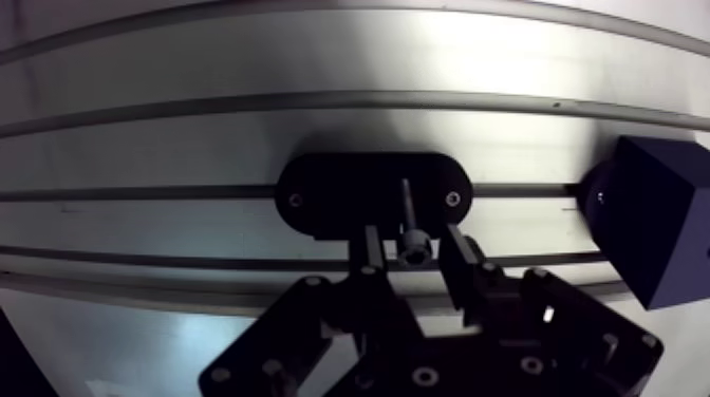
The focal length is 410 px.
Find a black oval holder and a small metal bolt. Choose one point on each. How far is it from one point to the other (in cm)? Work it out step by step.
Black oval holder: at (327, 195), depth ≈ 20.6 cm
Small metal bolt: at (409, 216), depth ≈ 18.5 cm
Gap in the image plane ≈ 4.0 cm
Depth gap = 20.6 - 18.5 = 2.1 cm
Straight-line distance = √(gap in the image plane² + depth gap²) = √(4.0² + 2.1²) = 4.5 cm
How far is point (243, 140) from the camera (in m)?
0.207
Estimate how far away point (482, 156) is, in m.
0.206
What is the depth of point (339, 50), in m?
0.183
